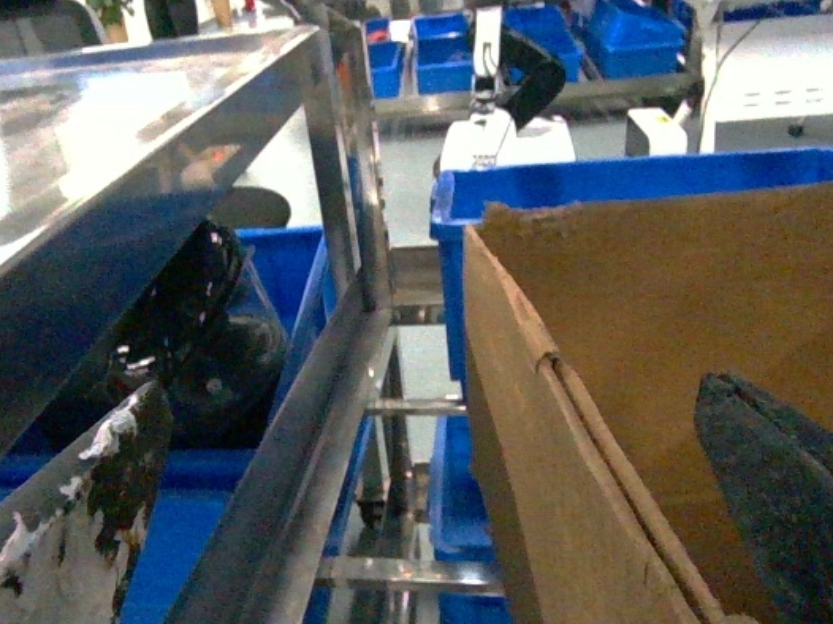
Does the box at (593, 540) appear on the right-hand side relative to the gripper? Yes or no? Yes
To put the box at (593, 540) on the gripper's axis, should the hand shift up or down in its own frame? Down
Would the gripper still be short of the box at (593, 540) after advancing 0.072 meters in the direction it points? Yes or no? No
